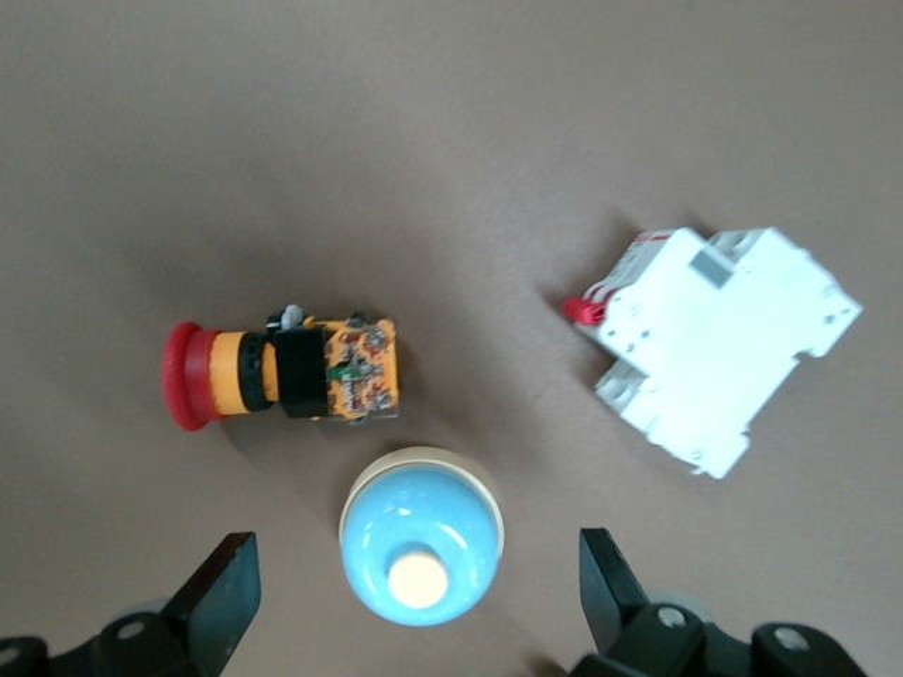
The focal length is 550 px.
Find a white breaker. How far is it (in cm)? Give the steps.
Location: (707, 323)
Opposite edges: (622, 416), (777, 229)
Apparent span = √((777 - 622)² + (416 - 229)²) = 243 px
Real span ≈ 7.7 cm
Distance = focal length · real span / apparent span = 550 · 7.7 / 243 = 17.4 cm
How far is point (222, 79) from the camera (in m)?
0.195
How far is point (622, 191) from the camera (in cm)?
20.4
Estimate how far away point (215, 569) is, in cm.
12.6
